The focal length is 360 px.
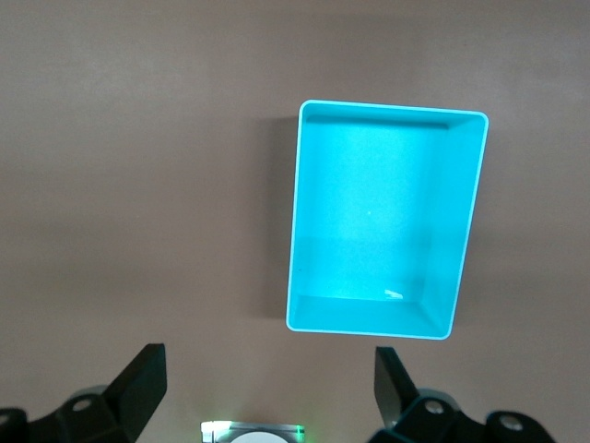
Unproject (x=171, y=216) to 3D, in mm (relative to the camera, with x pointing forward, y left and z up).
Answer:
(577, 203, 10)

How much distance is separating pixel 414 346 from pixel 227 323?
0.331 metres

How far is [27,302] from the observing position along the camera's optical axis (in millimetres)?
615

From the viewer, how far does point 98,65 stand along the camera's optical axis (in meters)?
0.525

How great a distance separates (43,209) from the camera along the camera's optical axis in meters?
0.576

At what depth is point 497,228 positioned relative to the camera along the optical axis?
1.883 ft

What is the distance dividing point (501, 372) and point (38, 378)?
0.844 m

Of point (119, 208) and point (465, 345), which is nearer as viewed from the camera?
point (119, 208)

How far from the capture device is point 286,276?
0.598 m

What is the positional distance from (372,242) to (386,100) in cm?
22.2

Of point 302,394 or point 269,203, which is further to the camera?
point 302,394

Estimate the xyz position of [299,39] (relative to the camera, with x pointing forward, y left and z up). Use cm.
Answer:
(51.3, -0.3, 26.5)

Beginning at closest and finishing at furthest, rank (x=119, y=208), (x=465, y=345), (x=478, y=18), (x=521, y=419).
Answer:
(x=521, y=419) < (x=478, y=18) < (x=119, y=208) < (x=465, y=345)

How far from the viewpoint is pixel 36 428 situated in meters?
0.102

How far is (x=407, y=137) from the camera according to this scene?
0.545 meters

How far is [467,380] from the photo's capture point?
0.639 m

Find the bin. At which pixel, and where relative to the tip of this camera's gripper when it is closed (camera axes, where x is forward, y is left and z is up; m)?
(369, 213), offset (0.410, -0.127, 0.074)

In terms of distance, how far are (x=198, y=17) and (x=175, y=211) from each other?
0.291 meters
